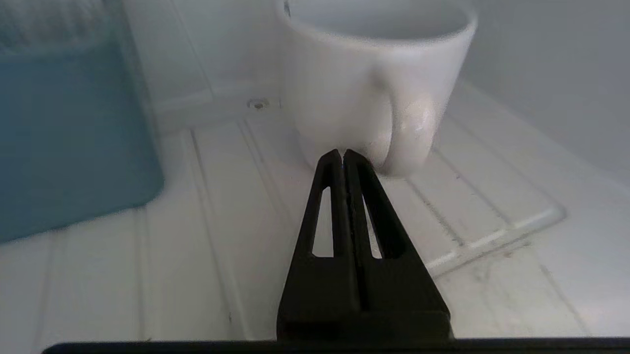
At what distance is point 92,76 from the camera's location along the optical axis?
0.114 m

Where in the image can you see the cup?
(364, 74)

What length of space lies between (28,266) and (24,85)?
8.5 centimetres

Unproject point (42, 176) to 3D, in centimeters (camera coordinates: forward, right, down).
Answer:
(12.9, -11.1, 0.0)

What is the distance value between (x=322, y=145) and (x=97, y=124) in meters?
0.093

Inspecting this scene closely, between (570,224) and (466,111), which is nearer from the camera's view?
(570,224)

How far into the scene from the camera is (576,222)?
0.161m

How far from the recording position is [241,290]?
13.4 centimetres

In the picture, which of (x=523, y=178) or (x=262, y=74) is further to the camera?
(x=262, y=74)

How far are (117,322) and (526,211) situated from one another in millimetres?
193

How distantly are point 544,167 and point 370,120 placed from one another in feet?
0.384

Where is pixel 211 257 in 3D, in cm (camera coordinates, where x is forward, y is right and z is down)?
(14.5, -4.7, 3.6)

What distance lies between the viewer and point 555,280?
5.51 inches

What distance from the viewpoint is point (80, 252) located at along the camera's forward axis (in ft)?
0.479

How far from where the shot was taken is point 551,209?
0.543 feet

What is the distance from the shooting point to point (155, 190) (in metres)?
0.168

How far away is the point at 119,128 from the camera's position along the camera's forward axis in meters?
0.132
